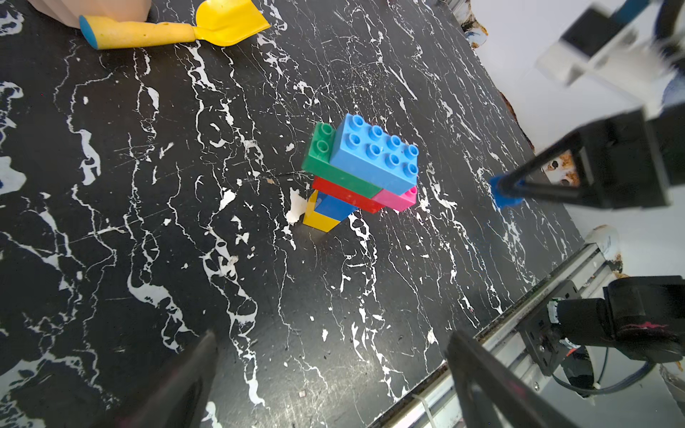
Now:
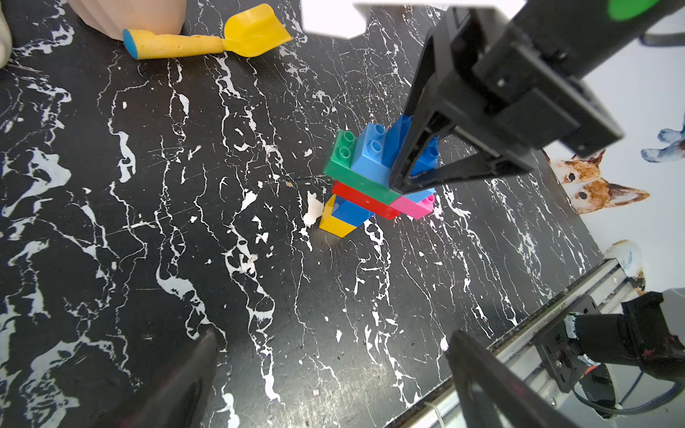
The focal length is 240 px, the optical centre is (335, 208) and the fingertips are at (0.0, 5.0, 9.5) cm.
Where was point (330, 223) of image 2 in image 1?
[314, 219]
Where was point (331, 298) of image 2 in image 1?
[316, 297]
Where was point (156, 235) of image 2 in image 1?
[126, 241]
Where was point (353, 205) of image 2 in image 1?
[335, 200]
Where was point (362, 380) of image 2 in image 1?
[349, 378]
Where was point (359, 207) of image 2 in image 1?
[342, 202]
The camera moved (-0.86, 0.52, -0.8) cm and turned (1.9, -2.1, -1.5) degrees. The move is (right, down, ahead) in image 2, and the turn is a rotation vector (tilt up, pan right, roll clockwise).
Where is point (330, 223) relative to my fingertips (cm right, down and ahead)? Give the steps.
Match in image 1: (314, 219)
Lens distortion: small
Corrected for the turn = (314, 219) rotated by (-1.9, 2.1, 1.5) degrees = (322, 227)
Disparity in x = 322 − 330 = -8 px, too small to triangulate
Estimated depth ≈ 26.5 cm
Right of the camera ≈ -0.5 cm
Down from the camera ≈ 1.5 cm
Offset = (right, down, depth) − fingertips = (-0.5, 1.5, 26.5) − (0.0, 5.0, 9.5) = (-0.5, -3.5, 17.0) cm
Between the fingers? no
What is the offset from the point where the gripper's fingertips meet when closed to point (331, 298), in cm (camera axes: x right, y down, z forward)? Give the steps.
Match in image 1: (316, 297)
Lens distortion: small
Corrected for the turn = (316, 297) rotated by (-1.9, 2.1, 1.5) degrees = (322, 306)
Disparity in x = 322 − 331 = -9 px, too small to triangulate
Estimated depth ≈ 25.6 cm
Right of the camera ≈ -0.4 cm
Down from the camera ≈ 9.0 cm
Offset = (right, down, depth) − fingertips = (-0.4, 9.0, 25.6) − (0.0, 5.0, 9.5) = (-0.4, 4.0, 16.1) cm
Between the fingers? no
